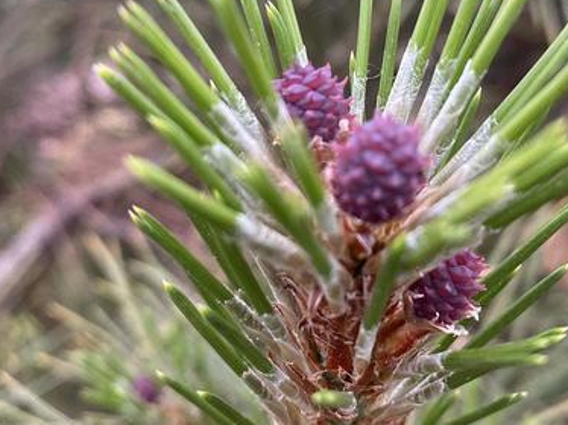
**How much is the width of the purple pine cone at column 378, row 170, in centimetres? Number only.**
1.1

**Need depth of the purple pine cone at column 378, row 170 from the camera. Report lengths in centimetres. Number only.**
16.9

**Need depth of the pine needle bundle at column 366, row 188 from the camera. Report lengths in centimetres. Number only.**
17.0

